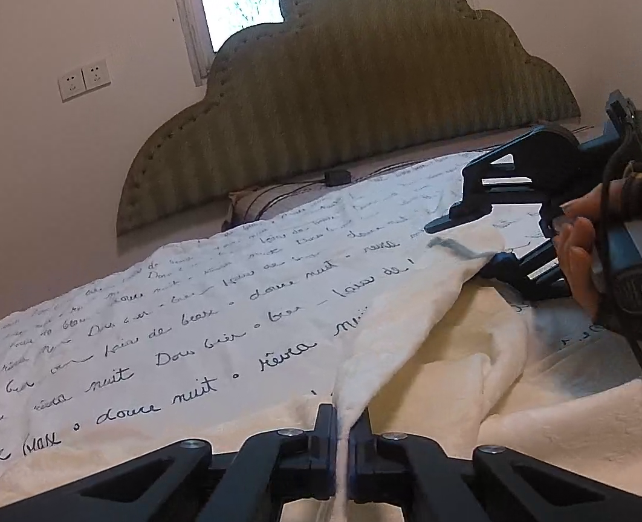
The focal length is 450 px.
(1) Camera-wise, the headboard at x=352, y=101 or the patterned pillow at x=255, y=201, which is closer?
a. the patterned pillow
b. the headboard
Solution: a. the patterned pillow
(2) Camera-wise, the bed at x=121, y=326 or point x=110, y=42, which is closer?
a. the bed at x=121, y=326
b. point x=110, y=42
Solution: a. the bed at x=121, y=326
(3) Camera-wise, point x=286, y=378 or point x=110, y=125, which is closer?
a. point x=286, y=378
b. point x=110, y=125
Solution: a. point x=286, y=378
